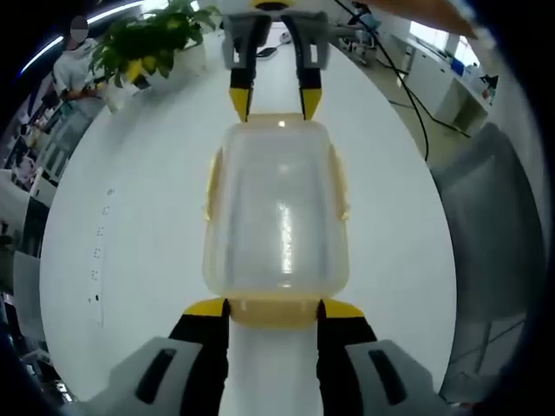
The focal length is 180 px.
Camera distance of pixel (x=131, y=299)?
18.3 cm
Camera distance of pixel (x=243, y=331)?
16.8 cm
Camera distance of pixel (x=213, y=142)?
27.3 cm
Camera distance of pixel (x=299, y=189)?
19.5 cm
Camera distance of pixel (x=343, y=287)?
17.7 cm
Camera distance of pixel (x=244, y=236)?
18.1 cm
